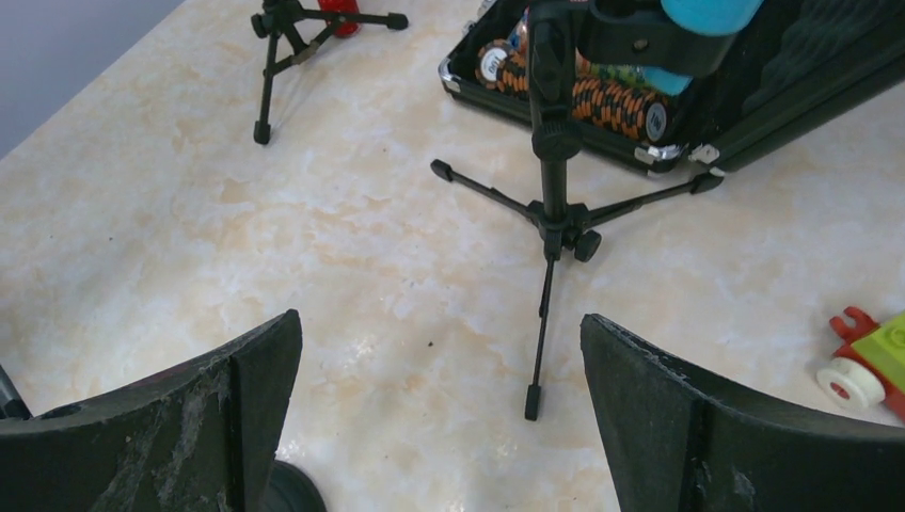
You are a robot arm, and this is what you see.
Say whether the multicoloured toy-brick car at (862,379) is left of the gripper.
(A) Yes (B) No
B
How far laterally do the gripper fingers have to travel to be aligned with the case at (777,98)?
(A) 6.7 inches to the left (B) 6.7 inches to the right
B
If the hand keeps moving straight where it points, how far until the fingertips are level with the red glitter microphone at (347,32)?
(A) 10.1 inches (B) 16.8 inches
B
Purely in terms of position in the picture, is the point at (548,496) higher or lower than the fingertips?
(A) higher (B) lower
B
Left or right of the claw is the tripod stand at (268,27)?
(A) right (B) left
B
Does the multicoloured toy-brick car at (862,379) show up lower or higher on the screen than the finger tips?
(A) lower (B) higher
A
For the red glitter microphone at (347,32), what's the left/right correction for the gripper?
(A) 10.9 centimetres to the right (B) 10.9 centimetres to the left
B
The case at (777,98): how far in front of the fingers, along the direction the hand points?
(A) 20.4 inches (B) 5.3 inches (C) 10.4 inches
B
